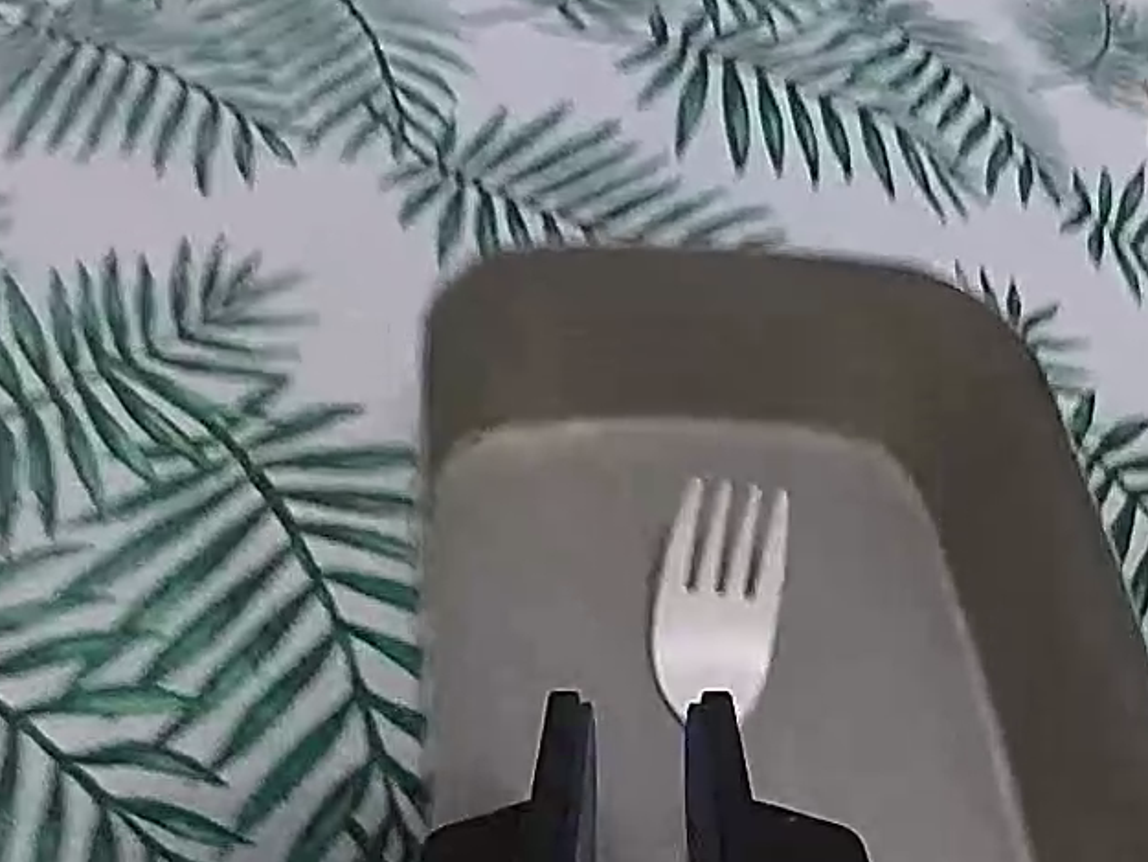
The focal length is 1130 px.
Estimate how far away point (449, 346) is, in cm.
21.0
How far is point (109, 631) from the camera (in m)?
0.202
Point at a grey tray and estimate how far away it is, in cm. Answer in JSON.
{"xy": [967, 703], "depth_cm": 22.9}
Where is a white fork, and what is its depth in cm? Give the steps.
Location: (720, 578)
Edges: (656, 593), (778, 611)
Apparent span = √((778 - 656)² + (611 - 593)²) = 123 px
Physical span ≈ 2.4 cm
Depth = focal length × physical span / apparent span = 1130 × 2.4 / 123 = 22.0 cm
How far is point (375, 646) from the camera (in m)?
0.213
